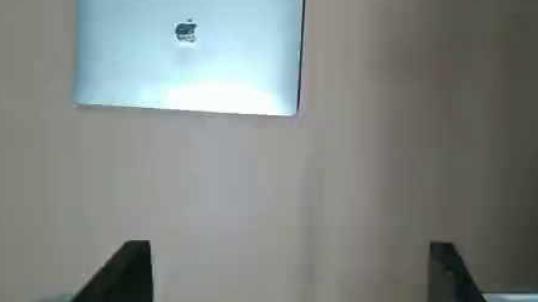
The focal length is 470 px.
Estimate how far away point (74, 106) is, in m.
0.64
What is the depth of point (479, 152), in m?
0.65
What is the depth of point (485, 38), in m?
0.64
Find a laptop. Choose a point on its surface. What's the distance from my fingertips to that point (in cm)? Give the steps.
Where the fingertips would meet: at (292, 249), depth ≈ 15.6 cm
Laptop: at (185, 29), depth ≈ 62.7 cm
Forward = object depth − fingertip depth = 62.7 − 15.6 = 47.1 cm
Right of the fingertips ≈ -16.8 cm
Down from the fingertips ≈ -14.0 cm
Distance = √(forward² + right² + down²) = √(47.1² + (-16.8)² + (-14.0)²) = 51.9 cm
